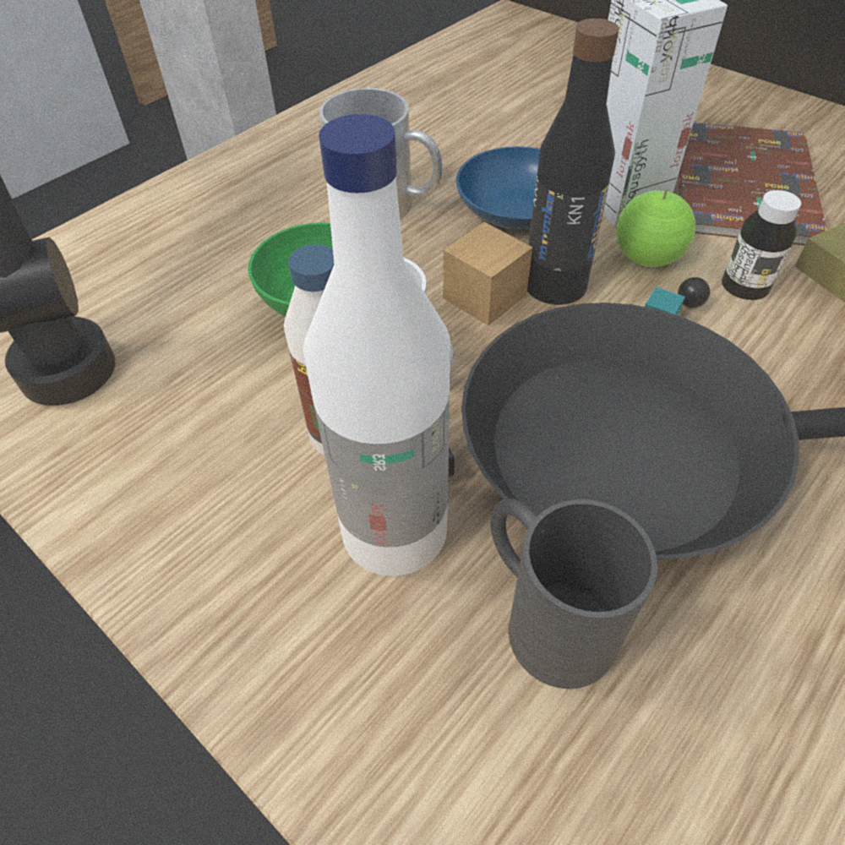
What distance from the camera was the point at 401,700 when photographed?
43.4 cm

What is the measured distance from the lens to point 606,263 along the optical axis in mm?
695

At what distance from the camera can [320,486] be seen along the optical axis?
53.5cm

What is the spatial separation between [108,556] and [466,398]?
0.280 meters

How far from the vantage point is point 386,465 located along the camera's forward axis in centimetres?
38.5

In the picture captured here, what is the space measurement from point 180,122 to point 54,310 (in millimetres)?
1370

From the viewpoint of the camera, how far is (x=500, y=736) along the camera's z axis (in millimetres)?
420

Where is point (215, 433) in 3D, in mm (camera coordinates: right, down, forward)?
(-167, 9, 569)

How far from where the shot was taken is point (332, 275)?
32.8cm

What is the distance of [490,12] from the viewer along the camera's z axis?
107.7 cm

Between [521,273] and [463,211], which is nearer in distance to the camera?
[521,273]

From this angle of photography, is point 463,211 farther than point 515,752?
Yes

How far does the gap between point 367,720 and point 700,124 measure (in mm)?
762

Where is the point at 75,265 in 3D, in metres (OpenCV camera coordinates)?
(-0.347, -0.157, 0.708)

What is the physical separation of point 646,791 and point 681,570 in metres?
0.146

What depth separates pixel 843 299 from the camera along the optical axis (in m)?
0.652

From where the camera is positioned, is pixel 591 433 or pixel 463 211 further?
pixel 463 211
